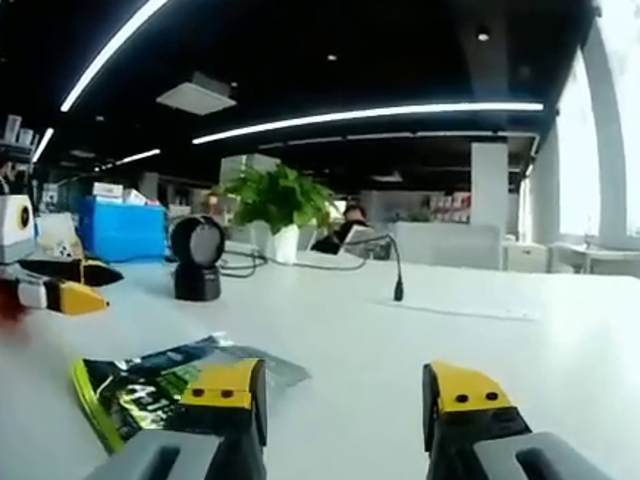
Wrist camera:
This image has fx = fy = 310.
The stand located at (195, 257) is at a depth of 46 centimeters.
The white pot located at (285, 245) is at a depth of 99 centimeters.
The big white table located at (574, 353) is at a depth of 26 centimeters.
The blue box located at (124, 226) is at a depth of 66 centimeters.
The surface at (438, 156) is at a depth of 511 centimeters.
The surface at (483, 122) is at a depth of 408 centimeters.
